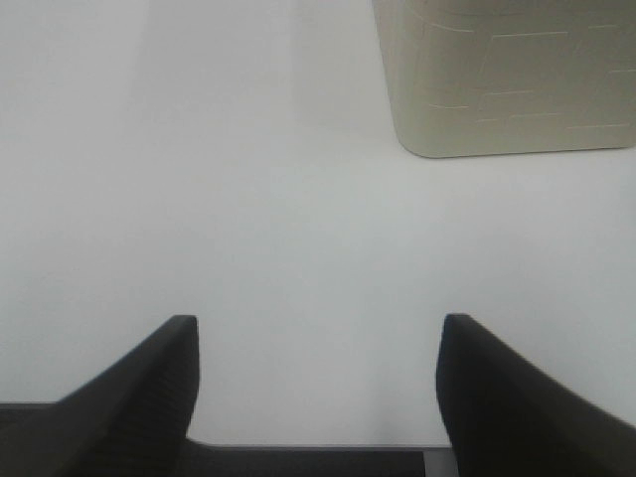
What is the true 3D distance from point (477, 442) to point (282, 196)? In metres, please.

0.299 metres.

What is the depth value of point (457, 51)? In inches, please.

12.1 inches.

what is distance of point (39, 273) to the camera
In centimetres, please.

35.1 centimetres.

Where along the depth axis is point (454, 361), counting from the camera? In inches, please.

4.3 inches.

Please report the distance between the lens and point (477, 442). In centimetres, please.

9.8 centimetres.

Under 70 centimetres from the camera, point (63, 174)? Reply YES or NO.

YES.

